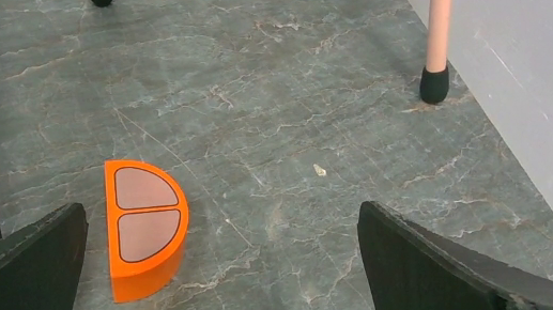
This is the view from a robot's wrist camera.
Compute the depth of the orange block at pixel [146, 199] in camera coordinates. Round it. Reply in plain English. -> The distance from the camera to the orange block at pixel [146, 199] is 9 in.
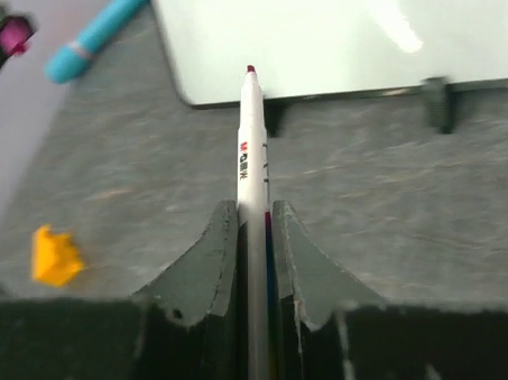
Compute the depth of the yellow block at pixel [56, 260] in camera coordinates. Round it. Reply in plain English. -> The distance from the camera to the yellow block at pixel [56, 260] is 20 in.
